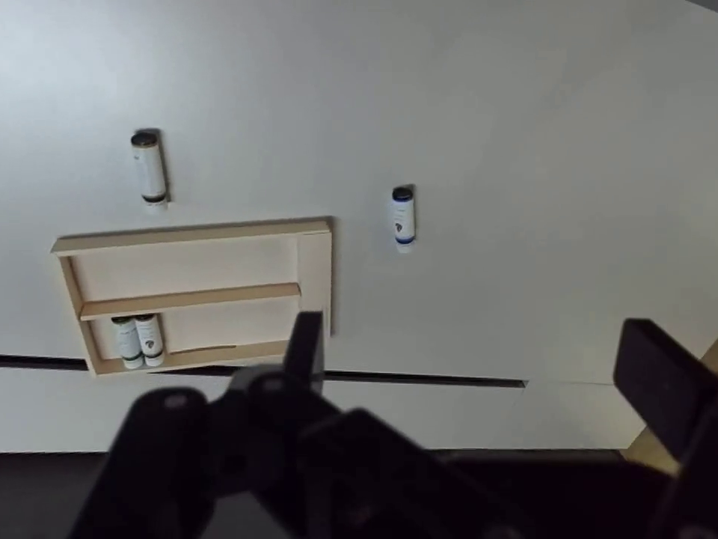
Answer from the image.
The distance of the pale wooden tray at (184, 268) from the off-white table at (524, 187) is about 16.5 inches.
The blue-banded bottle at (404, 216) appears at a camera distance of 25.1 inches.
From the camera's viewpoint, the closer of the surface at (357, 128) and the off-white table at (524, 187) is the surface at (357, 128).
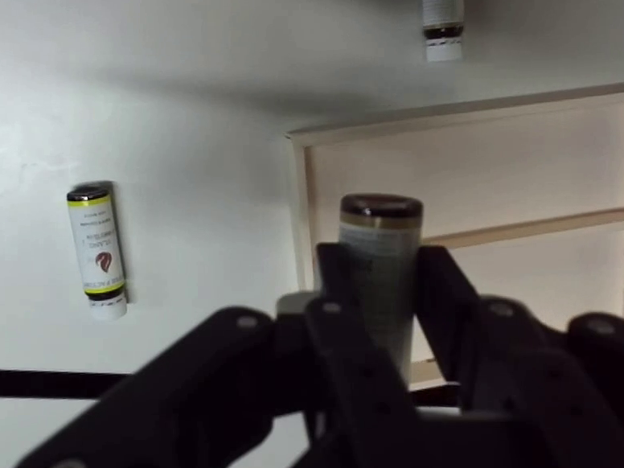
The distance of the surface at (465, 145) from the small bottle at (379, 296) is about 10.3 inches.
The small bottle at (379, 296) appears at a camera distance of 6.4 inches.
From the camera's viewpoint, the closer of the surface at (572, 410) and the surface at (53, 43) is the surface at (572, 410).
